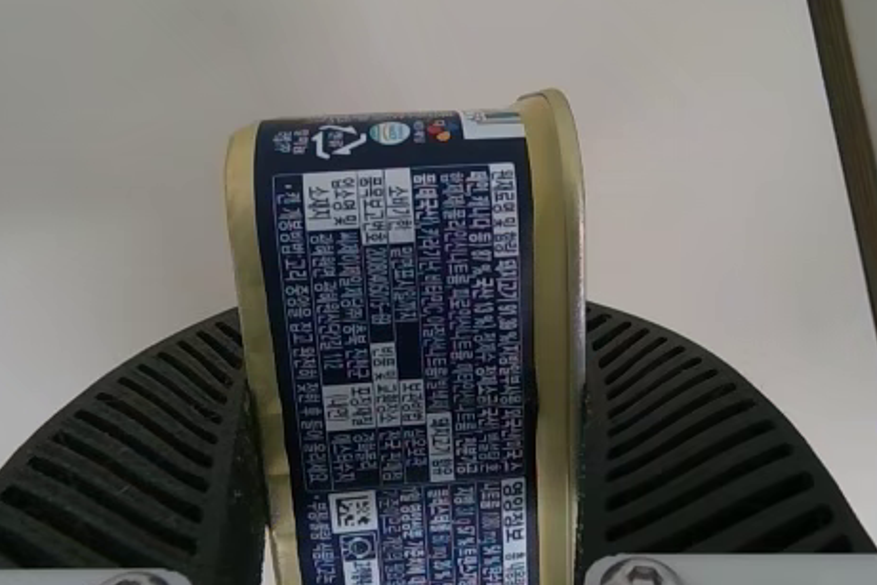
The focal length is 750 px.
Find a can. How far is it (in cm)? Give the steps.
Position in the image: (408, 256)
Edges: (252, 395), (582, 364)
Size in the image = sqrt((582 - 252)^2 + (395 - 364)^2) = 331 px
Physical size: about 4.4 cm
Depth = focal length * physical size / size in the image = 750 * 4.4 / 331 = 10.0 cm
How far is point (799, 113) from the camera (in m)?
0.27
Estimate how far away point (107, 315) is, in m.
0.21
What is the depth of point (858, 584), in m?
0.06
